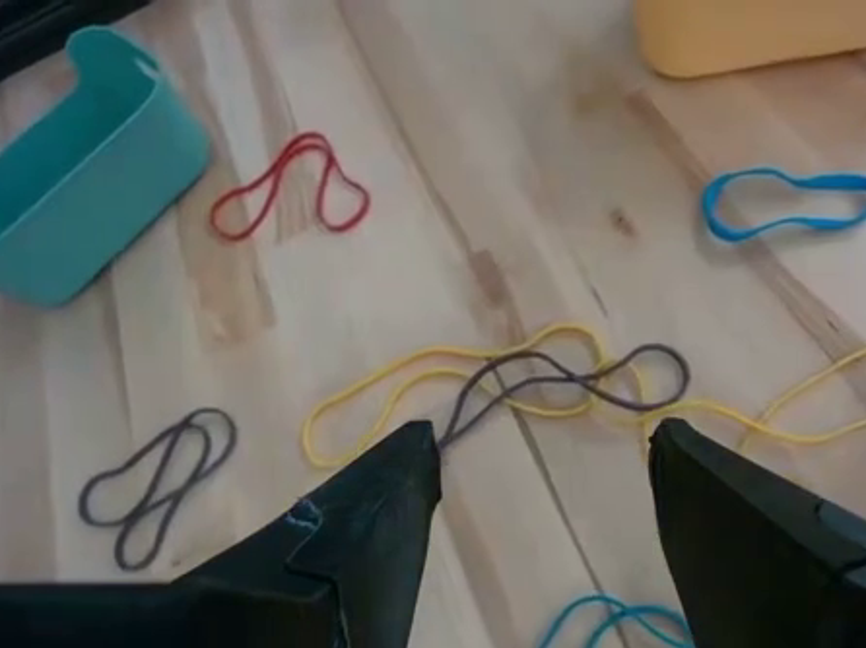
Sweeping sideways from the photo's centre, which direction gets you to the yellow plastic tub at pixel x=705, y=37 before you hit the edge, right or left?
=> Right.
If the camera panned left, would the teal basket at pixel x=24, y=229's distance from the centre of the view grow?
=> No.
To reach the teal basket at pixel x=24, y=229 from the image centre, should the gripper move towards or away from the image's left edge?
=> Towards.
